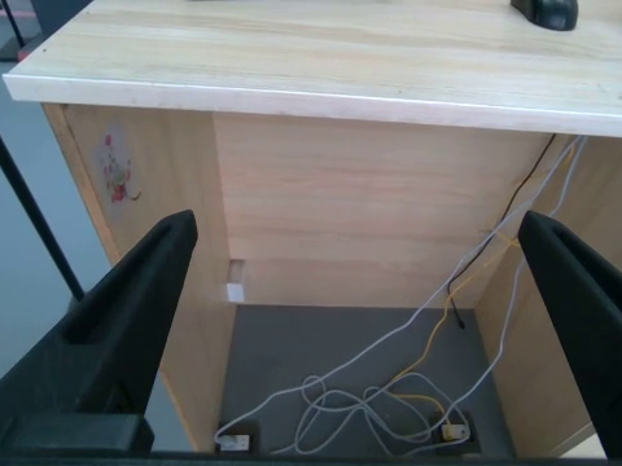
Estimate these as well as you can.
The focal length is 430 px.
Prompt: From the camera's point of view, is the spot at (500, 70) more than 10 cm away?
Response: yes

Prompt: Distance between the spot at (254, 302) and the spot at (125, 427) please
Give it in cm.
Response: ~124.7 cm

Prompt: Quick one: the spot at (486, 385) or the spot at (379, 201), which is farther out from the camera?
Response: the spot at (486, 385)

